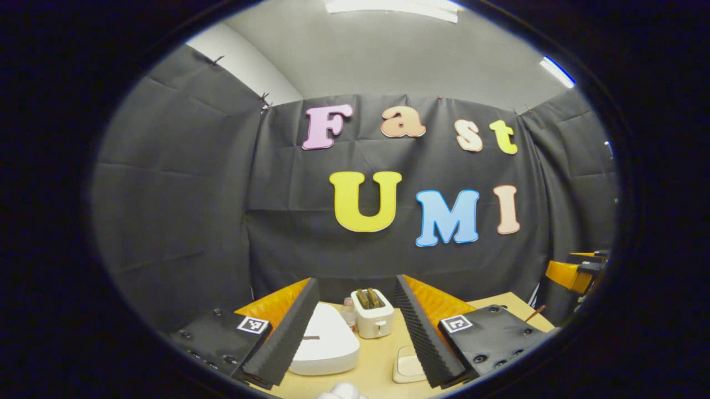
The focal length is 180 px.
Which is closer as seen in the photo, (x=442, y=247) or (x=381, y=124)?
(x=442, y=247)

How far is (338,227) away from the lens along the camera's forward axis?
85.7cm

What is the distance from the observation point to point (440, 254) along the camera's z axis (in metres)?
0.770

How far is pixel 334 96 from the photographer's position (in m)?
0.962

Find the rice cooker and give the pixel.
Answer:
(325,343)

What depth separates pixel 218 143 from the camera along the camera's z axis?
0.666 meters

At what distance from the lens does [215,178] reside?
0.675 metres

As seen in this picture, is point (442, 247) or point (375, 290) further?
point (442, 247)

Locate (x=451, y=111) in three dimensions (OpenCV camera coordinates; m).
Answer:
(0.581, -0.627, 0.826)

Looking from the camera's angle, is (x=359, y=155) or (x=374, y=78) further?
(x=374, y=78)

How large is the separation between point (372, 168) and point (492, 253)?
0.845 meters

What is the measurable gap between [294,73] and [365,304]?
2.956m

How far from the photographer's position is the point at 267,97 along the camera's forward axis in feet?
3.368

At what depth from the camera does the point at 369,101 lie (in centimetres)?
92.4

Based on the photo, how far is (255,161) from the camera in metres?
0.937

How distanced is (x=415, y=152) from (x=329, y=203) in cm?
53.1

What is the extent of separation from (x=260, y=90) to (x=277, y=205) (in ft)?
5.602

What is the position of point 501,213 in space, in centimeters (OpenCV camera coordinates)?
(78.5, 7.1, 71.1)
